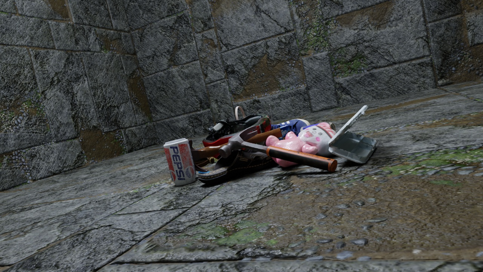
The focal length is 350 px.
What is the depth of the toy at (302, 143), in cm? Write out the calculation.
Edge pixels: (266, 145), (335, 127)
True size across the view ≈ 20.2 cm
Size in the image = sqrt((335 - 266)^2 + (145 - 127)^2) = 71 px
Depth = focal length * true size / size in the image = 350 * 20.2 / 71 = 99.6 cm
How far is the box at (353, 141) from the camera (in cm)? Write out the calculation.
Edge pixels: (367, 105), (328, 145)
True size across the view ≈ 14.2 cm
Size in the image = sqrt((367 - 328)^2 + (145 - 105)^2) = 56 px
Depth = focal length * true size / size in the image = 350 * 14.2 / 56 = 88.8 cm
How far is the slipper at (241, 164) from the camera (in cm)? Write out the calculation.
Edge pixels: (198, 179), (270, 157)
True size across the view ≈ 22.1 cm
Size in the image = sqrt((270 - 198)^2 + (179 - 157)^2) = 75 px
Depth = focal length * true size / size in the image = 350 * 22.1 / 75 = 103.1 cm
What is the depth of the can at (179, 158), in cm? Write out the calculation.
Edge pixels: (174, 139), (185, 184)
True size across the view ≈ 14.4 cm
Size in the image = sqrt((185 - 174)^2 + (184 - 139)^2) = 46 px
Depth = focal length * true size / size in the image = 350 * 14.4 / 46 = 109.6 cm
